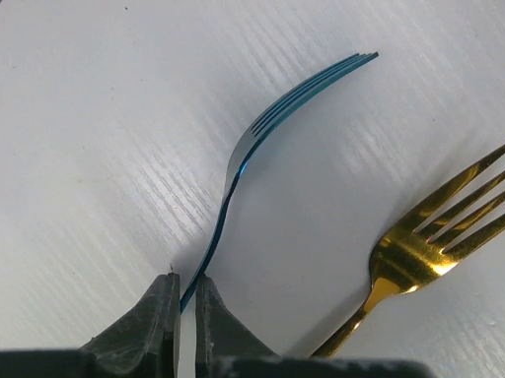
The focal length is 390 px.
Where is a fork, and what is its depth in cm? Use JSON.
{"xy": [420, 248], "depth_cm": 12.5}
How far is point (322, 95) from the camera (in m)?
0.122
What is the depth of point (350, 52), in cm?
11.7
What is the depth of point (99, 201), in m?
0.151
